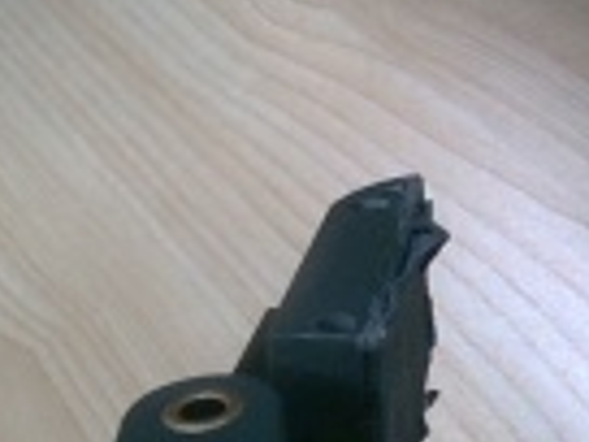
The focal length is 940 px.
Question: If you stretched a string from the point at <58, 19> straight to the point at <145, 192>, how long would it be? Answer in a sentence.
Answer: My estimate is 9.2cm.

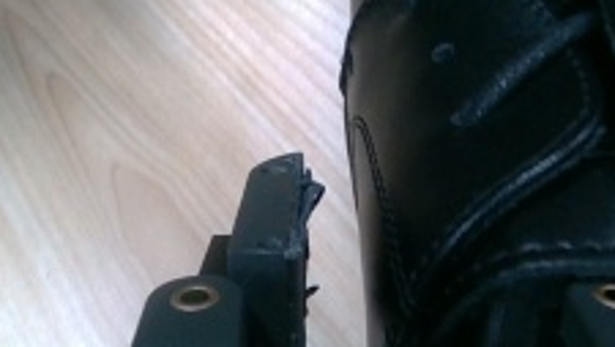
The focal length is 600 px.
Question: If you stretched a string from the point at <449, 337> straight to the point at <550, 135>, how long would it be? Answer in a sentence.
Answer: My estimate is 3.1cm.

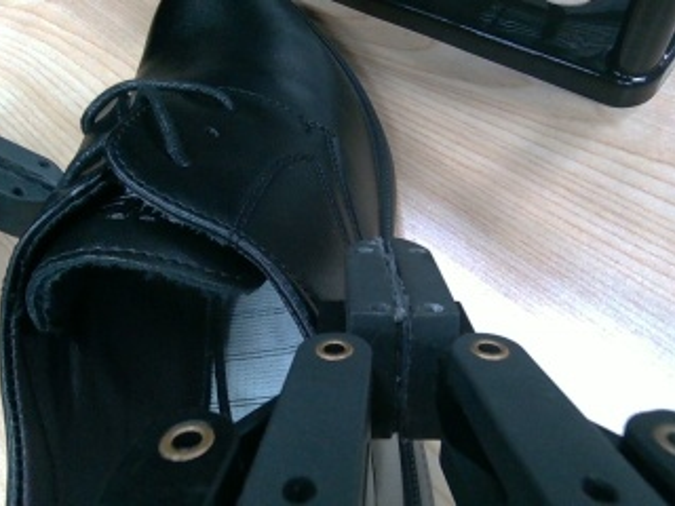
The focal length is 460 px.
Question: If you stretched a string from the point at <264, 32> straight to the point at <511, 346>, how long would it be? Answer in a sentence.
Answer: My estimate is 16.2cm.

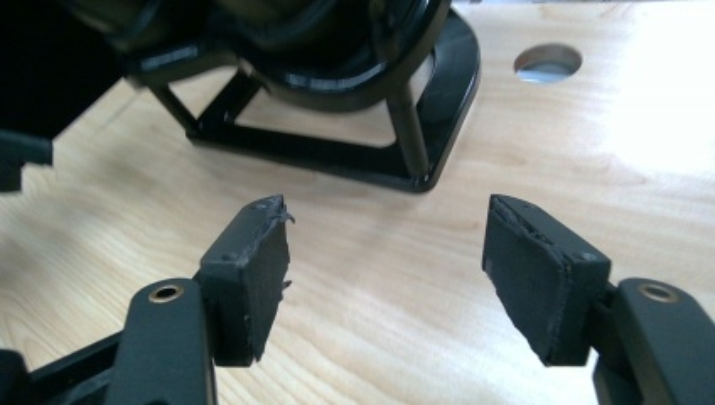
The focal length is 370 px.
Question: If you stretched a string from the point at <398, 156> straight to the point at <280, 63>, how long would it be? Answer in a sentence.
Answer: My estimate is 11.0cm.

